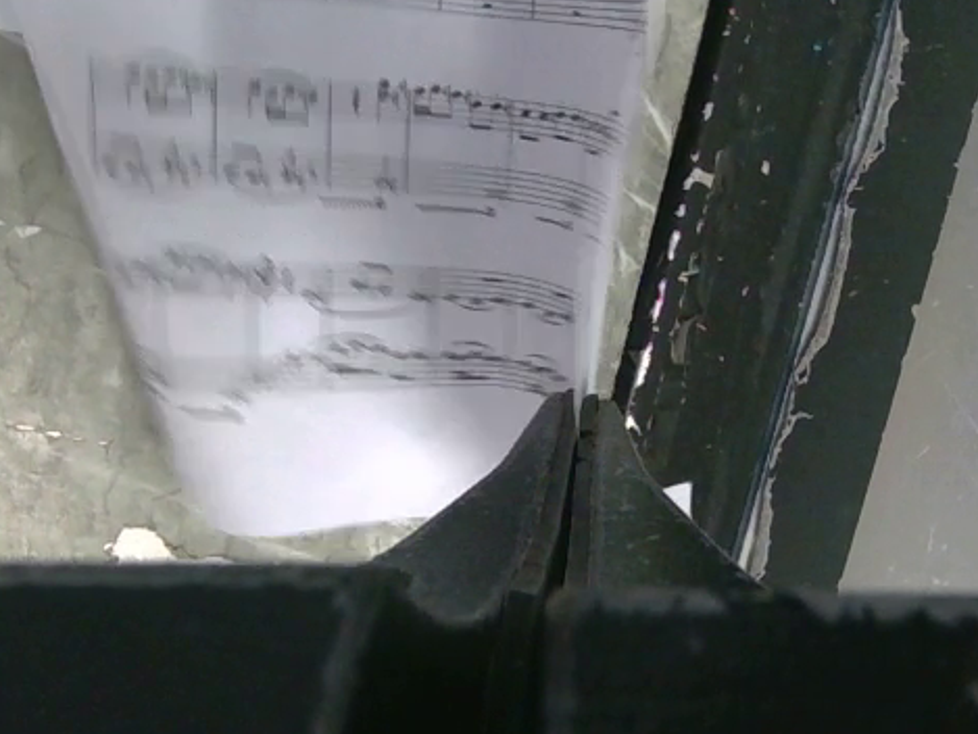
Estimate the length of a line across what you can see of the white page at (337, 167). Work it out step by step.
Real span ≈ 14.0 cm
Endpoints: (71, 167), (620, 167)
Span in the image = 620 - 71 = 549 px
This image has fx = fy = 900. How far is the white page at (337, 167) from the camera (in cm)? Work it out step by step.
Depth = focal length * real span / span in the image = 900 * 14.0 / 549 = 23.0 cm
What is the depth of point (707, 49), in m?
0.276
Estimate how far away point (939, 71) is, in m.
0.319
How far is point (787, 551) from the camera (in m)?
0.340
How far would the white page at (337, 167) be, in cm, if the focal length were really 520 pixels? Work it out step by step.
Depth = focal length * real span / span in the image = 520 * 14.0 / 549 = 13.3 cm
